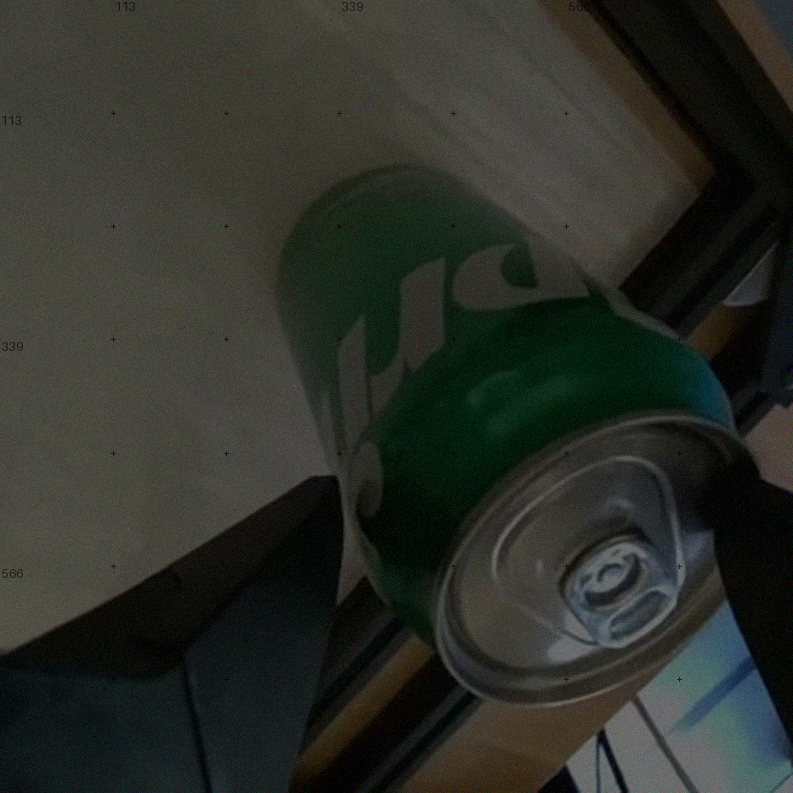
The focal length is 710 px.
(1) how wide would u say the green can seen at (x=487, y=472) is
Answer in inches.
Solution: About 2.2 inches.
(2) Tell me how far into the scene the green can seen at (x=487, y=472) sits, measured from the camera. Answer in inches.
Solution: About 3.8 inches.
